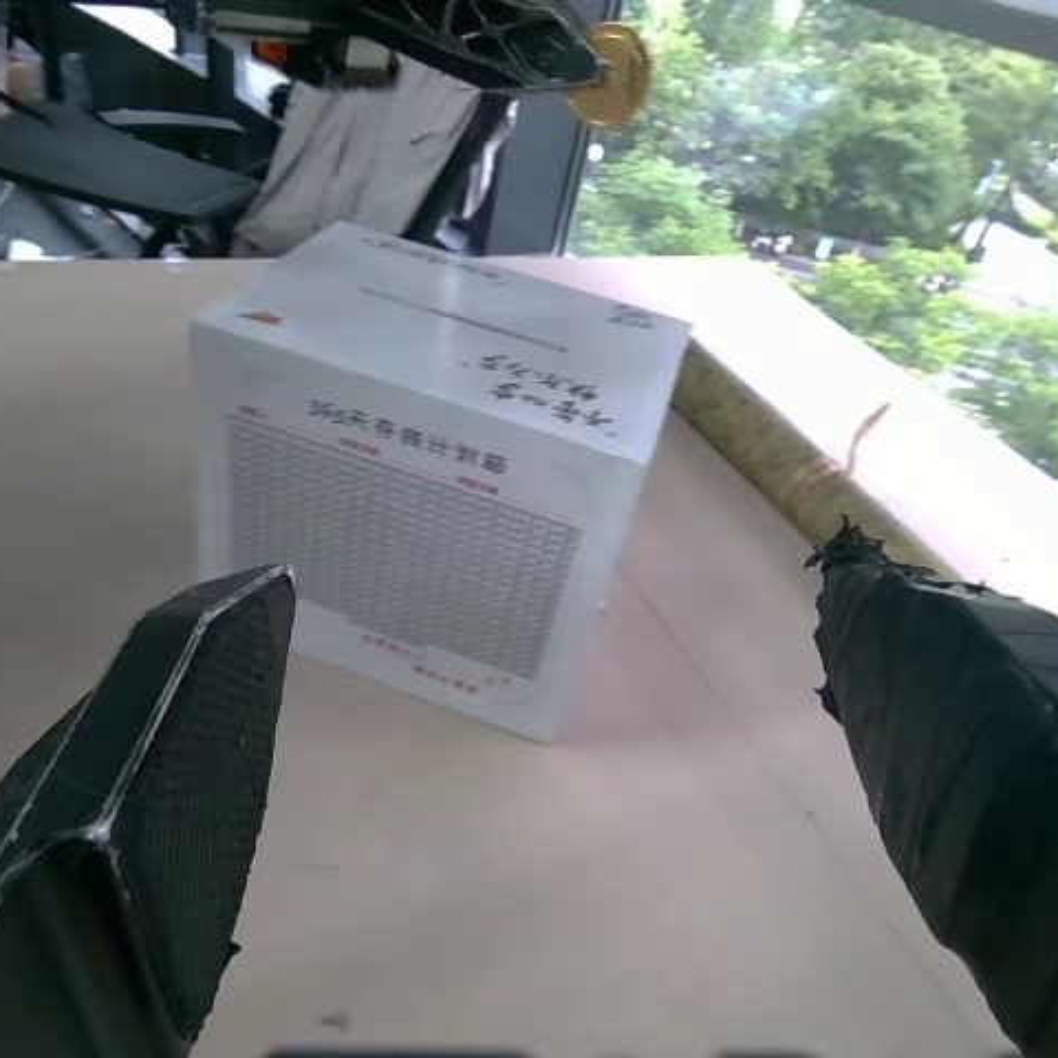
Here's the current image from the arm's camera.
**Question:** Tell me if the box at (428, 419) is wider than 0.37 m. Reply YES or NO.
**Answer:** NO

